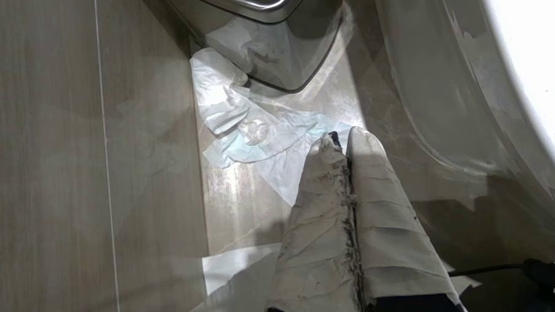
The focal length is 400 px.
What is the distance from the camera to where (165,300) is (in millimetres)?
486

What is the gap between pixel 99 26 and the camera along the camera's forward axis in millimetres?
421

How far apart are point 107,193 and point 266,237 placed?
30.1 cm

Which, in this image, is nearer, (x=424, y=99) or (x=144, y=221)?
(x=144, y=221)

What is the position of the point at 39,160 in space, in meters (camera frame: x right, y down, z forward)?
(-0.176, 0.004, 0.309)

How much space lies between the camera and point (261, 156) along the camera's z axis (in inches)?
25.79

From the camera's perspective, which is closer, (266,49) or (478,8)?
(478,8)

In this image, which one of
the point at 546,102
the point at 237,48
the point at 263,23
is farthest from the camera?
the point at 237,48

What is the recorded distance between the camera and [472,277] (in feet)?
1.870

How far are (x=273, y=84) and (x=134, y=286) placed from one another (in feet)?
1.200

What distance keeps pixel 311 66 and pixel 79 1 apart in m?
0.340

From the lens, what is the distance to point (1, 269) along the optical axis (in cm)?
26.1

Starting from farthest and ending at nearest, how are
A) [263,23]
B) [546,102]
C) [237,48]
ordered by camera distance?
1. [237,48]
2. [263,23]
3. [546,102]

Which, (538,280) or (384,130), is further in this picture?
(384,130)

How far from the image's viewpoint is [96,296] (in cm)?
35.6

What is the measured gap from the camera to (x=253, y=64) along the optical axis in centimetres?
58.3

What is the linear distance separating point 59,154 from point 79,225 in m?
0.061

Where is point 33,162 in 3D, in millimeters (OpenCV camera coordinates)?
(-176, 5, 302)

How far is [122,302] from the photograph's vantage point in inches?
15.52

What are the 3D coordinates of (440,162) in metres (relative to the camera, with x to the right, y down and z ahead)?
(0.265, 0.011, 0.629)

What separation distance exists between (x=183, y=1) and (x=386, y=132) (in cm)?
37.2

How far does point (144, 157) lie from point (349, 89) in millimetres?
354

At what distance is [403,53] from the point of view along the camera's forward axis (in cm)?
63.5
